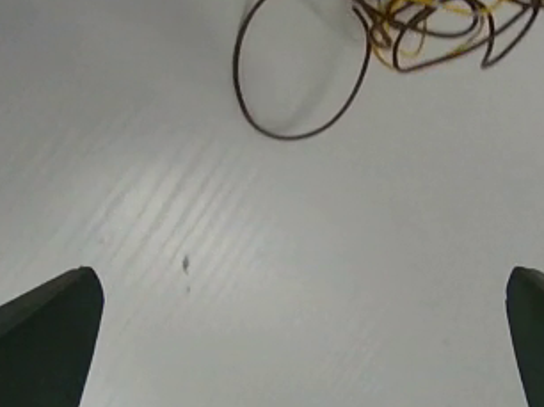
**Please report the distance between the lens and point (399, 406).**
Looks like 32.1 cm.

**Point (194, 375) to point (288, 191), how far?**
Roughly 8.2 cm in a straight line.

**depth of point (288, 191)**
27.3 cm from the camera.

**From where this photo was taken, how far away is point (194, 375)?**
Somewhere near 27.6 cm.

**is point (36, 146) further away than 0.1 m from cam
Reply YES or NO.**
YES

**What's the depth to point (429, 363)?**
About 32.2 cm from the camera.

